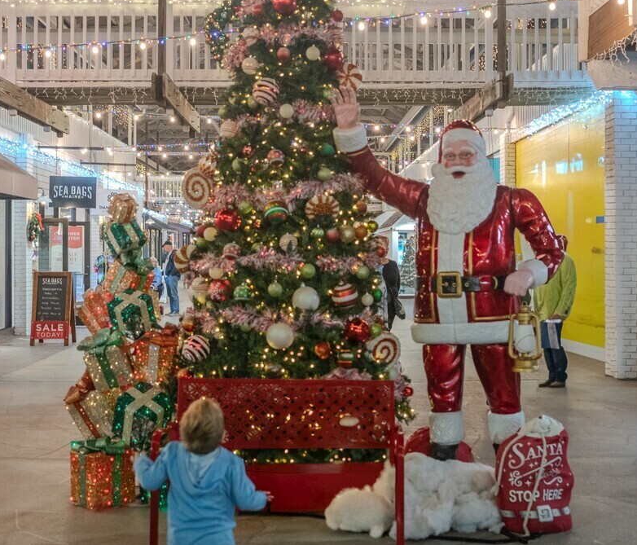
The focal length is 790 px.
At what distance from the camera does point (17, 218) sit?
15.6 meters

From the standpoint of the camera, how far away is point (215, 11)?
598cm

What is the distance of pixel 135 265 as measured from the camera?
17.1 ft

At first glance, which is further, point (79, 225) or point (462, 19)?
point (79, 225)

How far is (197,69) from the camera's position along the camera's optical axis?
973 centimetres

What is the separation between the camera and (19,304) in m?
15.2

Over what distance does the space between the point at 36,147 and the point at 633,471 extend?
44.8ft

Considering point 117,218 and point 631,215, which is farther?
point 631,215

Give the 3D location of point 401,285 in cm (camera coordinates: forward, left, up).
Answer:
(2687, -285, -44)

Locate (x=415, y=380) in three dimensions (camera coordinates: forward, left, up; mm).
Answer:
(10239, -1252, -1402)

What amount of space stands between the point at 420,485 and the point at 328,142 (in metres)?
2.20

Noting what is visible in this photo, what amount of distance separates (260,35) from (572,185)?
8.04m

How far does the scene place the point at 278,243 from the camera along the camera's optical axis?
4.98 metres

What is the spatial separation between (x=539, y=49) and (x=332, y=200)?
19.5ft

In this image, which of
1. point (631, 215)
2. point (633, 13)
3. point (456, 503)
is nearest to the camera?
point (456, 503)

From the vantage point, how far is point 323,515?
4.65 meters

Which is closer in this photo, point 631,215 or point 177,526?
point 177,526

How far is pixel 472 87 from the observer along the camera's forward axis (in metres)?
9.47

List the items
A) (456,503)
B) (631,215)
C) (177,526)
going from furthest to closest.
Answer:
(631,215) > (456,503) > (177,526)

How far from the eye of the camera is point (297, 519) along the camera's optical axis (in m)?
4.63

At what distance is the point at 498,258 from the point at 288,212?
133cm

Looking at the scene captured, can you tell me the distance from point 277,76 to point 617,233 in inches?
240

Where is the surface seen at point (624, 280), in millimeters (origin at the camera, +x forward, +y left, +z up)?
(9699, -3788, -101)
